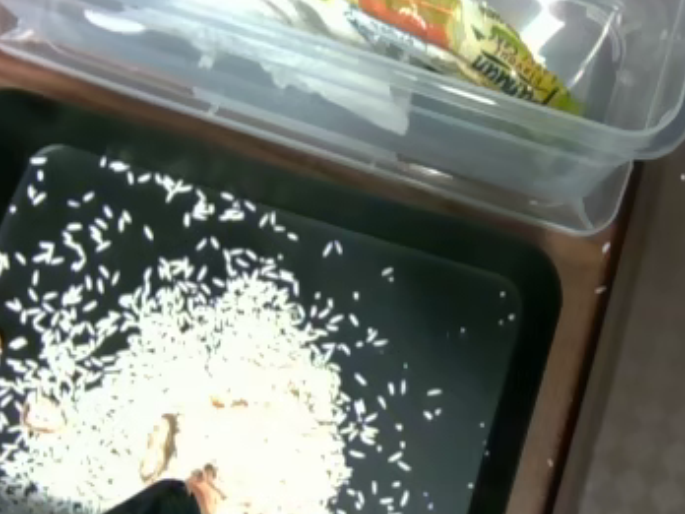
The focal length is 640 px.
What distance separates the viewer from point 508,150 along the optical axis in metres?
0.247

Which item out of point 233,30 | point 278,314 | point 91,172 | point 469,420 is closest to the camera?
point 233,30

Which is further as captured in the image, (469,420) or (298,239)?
(298,239)

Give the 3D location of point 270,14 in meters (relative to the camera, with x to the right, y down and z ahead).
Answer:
(-0.030, -0.107, 0.298)

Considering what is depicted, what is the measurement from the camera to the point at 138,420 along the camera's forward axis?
30.6 centimetres

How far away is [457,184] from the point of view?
307 mm

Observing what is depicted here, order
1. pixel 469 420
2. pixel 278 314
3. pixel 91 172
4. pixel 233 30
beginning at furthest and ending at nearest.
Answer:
pixel 91 172 → pixel 278 314 → pixel 469 420 → pixel 233 30

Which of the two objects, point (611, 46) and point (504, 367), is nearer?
point (504, 367)

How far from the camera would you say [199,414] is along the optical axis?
0.303 metres

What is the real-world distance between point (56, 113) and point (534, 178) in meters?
0.221

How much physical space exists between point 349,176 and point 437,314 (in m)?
0.080

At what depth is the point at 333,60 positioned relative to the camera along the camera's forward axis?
0.784 ft

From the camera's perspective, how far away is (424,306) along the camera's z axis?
30.2 centimetres

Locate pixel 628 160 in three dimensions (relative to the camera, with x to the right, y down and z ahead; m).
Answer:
(0.100, -0.034, 0.211)

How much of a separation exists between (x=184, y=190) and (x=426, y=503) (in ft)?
0.616

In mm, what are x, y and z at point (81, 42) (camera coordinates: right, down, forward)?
(-119, -100, 328)

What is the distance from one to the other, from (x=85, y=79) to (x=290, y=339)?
0.167 m

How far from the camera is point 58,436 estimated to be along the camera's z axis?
0.309m

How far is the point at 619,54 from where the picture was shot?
315 mm

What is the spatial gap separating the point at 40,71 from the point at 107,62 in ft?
0.127

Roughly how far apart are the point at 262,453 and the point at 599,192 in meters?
0.201

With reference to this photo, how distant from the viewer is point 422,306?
0.302m

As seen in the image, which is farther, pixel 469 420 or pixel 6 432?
pixel 6 432
